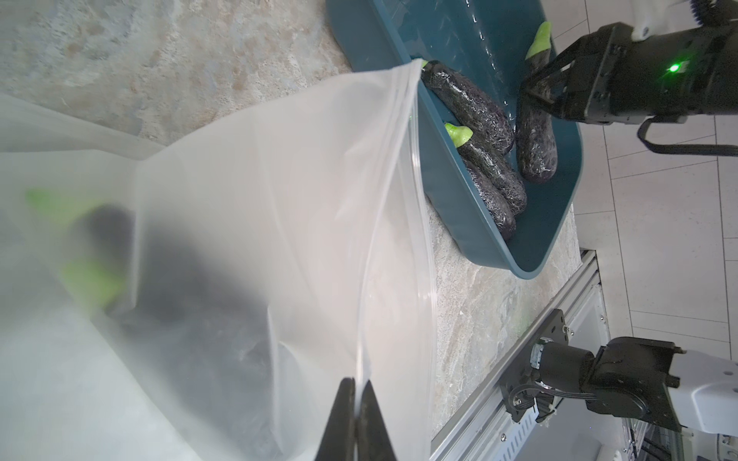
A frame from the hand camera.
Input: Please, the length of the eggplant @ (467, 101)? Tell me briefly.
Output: 14.2 centimetres.
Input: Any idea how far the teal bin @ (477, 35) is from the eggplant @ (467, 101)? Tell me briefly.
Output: Roughly 11.4 centimetres in a straight line.
